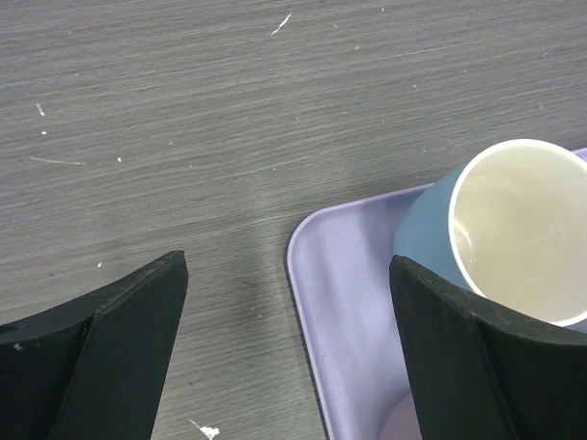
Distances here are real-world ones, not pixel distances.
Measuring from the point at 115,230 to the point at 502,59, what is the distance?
32.1 centimetres

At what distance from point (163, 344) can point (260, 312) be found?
12.8cm

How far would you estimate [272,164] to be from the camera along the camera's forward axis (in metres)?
0.267

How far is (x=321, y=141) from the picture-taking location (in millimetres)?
274

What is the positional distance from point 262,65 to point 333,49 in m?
0.057

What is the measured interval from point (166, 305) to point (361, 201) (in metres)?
0.162

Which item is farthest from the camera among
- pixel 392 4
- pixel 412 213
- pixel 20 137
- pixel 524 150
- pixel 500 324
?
pixel 392 4

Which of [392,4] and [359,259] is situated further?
[392,4]

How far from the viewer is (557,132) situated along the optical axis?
292 mm

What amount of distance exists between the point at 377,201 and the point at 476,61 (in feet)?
0.487

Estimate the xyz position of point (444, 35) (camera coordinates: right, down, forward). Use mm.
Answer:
(121, -149, 300)

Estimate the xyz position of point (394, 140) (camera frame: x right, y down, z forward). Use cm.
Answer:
(7.5, -5.9, 27.9)

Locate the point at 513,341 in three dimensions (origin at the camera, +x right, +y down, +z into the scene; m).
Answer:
(0.040, 0.022, 0.068)

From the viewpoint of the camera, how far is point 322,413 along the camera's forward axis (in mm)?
236

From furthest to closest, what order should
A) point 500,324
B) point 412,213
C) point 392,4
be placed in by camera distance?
point 392,4
point 412,213
point 500,324

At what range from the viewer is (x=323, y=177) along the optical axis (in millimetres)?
269

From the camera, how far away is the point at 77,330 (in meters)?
0.074

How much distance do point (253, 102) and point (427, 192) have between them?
14.4cm

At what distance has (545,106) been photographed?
29.6 centimetres

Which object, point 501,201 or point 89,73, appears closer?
point 501,201

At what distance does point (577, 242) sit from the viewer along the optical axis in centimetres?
18.0

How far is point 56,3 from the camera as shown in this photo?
0.277m

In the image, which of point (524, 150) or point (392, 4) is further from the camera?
point (392, 4)
